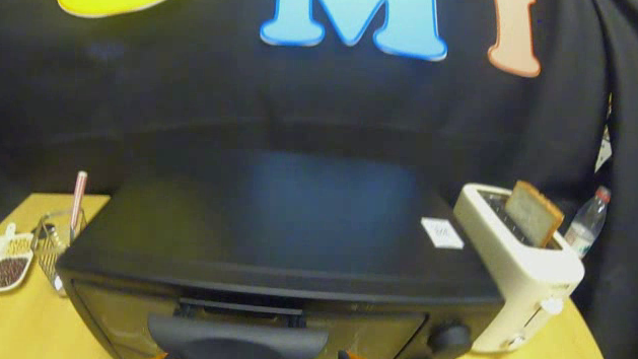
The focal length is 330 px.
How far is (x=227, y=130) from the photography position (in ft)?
1.916

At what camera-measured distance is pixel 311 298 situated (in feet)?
0.543

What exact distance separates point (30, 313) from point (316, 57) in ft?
2.083

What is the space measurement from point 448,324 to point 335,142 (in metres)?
0.496

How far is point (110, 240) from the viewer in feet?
0.600

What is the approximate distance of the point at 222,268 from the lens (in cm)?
17.8

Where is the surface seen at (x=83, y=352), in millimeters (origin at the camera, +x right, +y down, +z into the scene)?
(-236, 196, 221)

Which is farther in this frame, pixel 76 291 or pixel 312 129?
pixel 312 129

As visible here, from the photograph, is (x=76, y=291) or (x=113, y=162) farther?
(x=113, y=162)

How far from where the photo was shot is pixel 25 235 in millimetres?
340

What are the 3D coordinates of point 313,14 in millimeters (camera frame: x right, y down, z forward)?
(6, -345, 520)

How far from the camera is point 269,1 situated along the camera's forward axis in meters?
0.493

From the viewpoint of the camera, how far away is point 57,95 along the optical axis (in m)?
0.457

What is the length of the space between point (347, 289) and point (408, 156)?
1.822 ft

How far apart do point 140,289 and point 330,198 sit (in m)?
0.177

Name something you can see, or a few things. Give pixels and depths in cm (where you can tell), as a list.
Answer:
- wire holder (56, 247)
- plastic bottle (586, 220)
- white pop-up toaster (517, 268)
- black toaster oven (274, 237): 21.5 cm

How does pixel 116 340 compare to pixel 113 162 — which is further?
pixel 113 162

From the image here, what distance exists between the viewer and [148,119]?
536 millimetres
